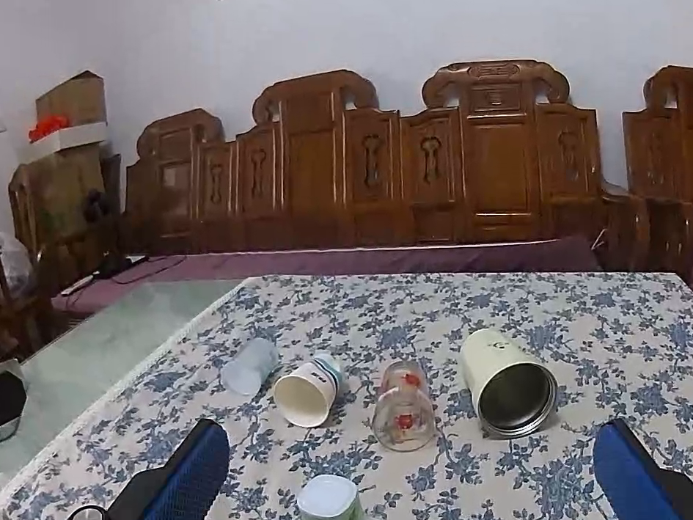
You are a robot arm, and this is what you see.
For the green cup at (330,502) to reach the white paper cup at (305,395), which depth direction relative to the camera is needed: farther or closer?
farther
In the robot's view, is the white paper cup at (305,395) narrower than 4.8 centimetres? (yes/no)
no
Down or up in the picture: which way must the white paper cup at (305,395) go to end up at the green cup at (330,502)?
down
